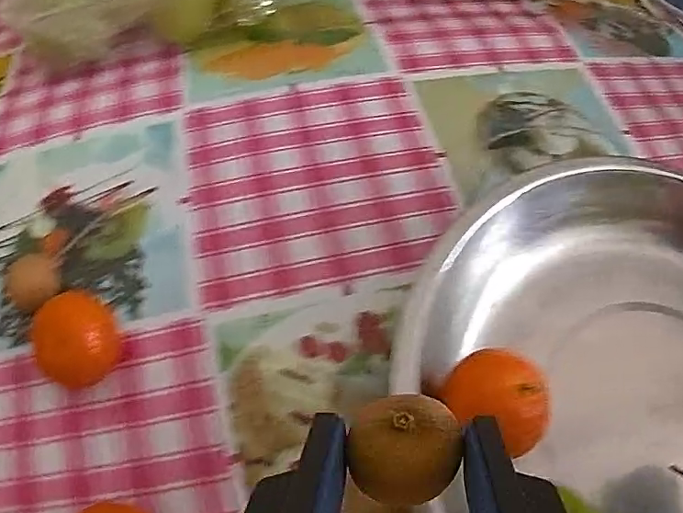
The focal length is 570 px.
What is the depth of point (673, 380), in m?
0.229
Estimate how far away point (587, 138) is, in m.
0.299
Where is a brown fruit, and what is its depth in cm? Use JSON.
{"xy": [406, 444], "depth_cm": 11.6}
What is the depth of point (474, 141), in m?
0.288
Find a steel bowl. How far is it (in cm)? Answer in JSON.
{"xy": [620, 274], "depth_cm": 25.2}
